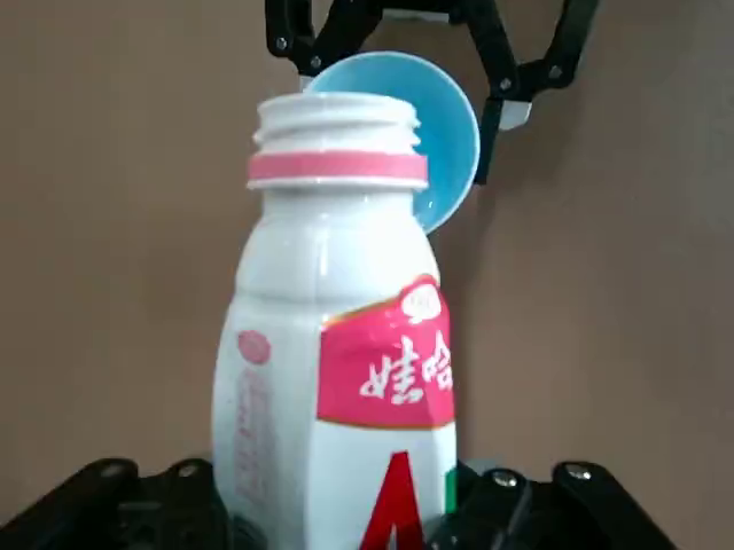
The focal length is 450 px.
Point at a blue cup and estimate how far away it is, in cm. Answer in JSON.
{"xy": [411, 79], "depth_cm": 16.8}
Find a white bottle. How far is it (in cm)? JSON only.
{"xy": [335, 434], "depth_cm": 8.3}
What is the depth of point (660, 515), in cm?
22.7
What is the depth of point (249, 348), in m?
0.088
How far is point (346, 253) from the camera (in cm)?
8.5
